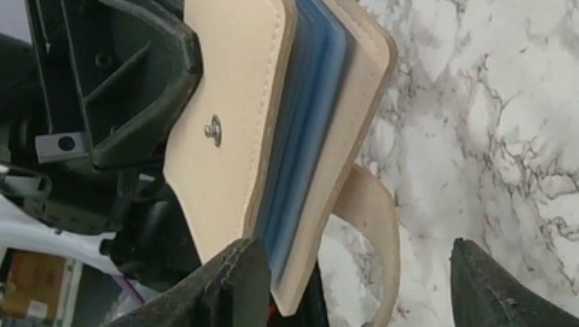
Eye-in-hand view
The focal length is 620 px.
From where the camera is, is the holder at (228, 97) the more distant one compared to the spot at pixel (182, 164)?
Answer:
no
Can you tell how far the spot at pixel (312, 196) is from the camera? Give it in inches. A rough figure will do. Say it as you would aloud.
Answer:
six inches
How far does the spot at pixel (510, 253) sit from the holder at (228, 97)? Give it in inches. A rough figure will do. Say it as you would aloud.
Answer:
nine inches
Need the farther of the spot at pixel (510, 253) and the spot at pixel (444, 73) from the camera.
Answer:
the spot at pixel (444, 73)
which is deeper the spot at pixel (554, 300) or the spot at pixel (494, 245)
Answer:
the spot at pixel (494, 245)
Checking: how far is the spot at pixel (259, 319) from my camera right now? Give it in inches. A rough figure will do. Say it as you would aloud.
Answer:
five inches
In three-dimensional space, how far apart are the spot at pixel (554, 300) and the spot at pixel (312, 196)? Give it in inches. A rough figure will do. Say it as you would aloud.
Answer:
eight inches
